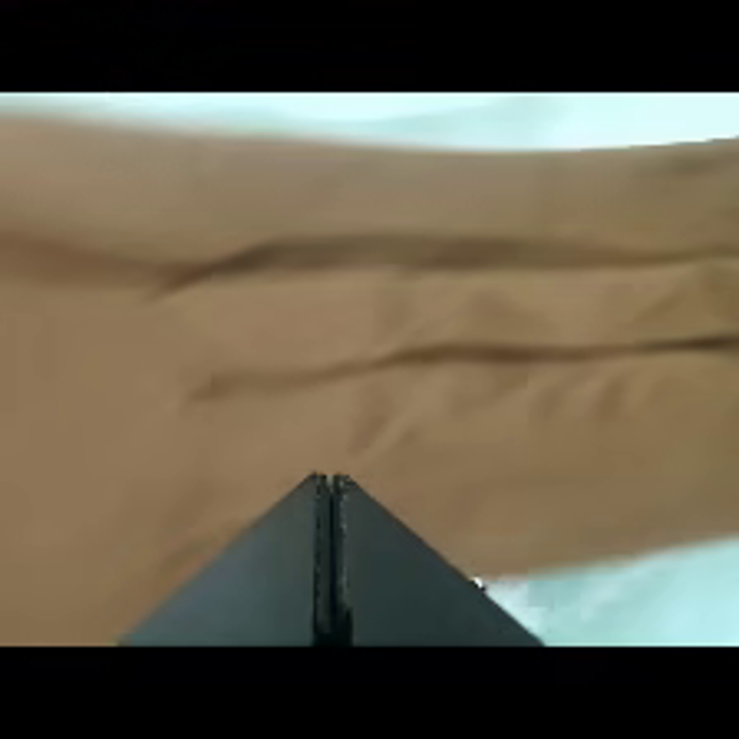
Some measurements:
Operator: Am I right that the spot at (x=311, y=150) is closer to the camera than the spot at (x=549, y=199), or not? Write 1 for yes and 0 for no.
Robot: 1
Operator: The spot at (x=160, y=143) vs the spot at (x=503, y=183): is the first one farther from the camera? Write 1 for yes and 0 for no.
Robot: 0
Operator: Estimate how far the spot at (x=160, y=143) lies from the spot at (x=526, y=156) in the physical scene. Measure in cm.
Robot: That's roughly 19.1 cm.
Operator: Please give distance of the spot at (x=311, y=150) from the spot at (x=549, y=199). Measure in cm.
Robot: Estimated: 13.8 cm.
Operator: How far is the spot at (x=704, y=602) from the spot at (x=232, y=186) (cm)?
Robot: About 39.8 cm, straight-line.
